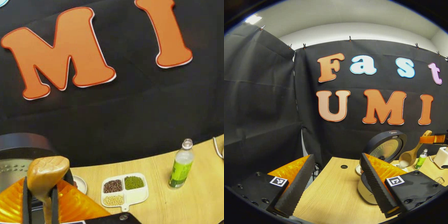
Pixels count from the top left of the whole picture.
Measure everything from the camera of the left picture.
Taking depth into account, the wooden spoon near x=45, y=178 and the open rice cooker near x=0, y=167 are 197 millimetres apart.
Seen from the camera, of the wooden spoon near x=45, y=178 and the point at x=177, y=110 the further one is the point at x=177, y=110.
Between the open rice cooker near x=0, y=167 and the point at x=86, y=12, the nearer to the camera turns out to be the open rice cooker near x=0, y=167.
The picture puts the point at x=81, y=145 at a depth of 693 millimetres.
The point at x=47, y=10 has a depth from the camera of 460 millimetres.
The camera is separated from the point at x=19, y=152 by 204 millimetres.
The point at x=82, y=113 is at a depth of 632 millimetres.
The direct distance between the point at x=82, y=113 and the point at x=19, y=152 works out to 432 millimetres.
